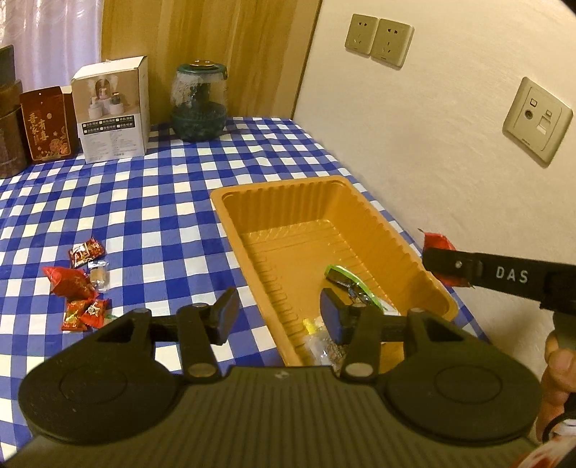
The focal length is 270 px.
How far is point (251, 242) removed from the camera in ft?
1.204

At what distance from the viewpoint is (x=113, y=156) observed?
0.448 metres

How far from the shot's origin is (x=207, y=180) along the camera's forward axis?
0.452 meters

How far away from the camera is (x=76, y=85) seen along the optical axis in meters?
0.320

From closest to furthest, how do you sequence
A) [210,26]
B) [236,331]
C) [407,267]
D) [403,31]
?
[236,331] → [407,267] → [403,31] → [210,26]

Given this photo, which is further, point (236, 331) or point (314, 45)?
point (314, 45)

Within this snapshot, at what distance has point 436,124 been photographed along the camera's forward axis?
0.352 m

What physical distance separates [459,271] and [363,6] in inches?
21.86

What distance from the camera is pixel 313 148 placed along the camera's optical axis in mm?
611

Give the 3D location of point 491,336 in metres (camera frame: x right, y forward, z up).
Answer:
(0.332, 0.295, -0.170)

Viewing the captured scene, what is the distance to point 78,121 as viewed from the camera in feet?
1.211

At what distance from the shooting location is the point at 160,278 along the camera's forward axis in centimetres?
29.8

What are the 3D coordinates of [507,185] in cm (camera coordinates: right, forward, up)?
(30.9, 26.2, 5.7)

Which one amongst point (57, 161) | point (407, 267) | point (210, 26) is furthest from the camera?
point (210, 26)

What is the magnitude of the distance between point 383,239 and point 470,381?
316 mm

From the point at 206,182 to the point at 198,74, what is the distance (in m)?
0.216

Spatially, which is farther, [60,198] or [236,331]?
[60,198]

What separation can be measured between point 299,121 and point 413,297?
0.571m

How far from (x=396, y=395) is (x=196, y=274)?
0.296m

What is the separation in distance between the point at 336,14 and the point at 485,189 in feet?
1.647

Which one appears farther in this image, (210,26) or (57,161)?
(210,26)

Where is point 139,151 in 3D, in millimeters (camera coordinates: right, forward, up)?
(-274, 464, 151)

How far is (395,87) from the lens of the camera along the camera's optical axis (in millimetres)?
403
